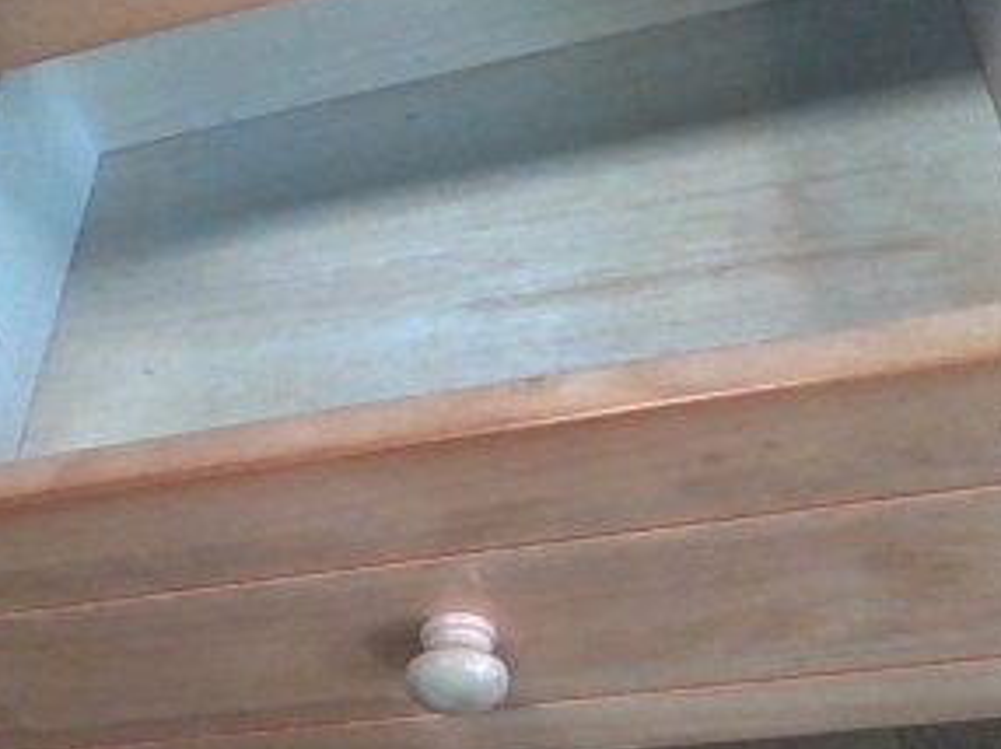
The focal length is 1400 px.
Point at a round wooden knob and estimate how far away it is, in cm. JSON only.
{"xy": [456, 680], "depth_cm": 33.0}
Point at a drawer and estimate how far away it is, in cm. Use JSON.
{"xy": [680, 323], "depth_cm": 43.0}
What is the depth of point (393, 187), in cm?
51.2
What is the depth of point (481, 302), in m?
0.46
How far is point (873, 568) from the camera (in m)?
0.31
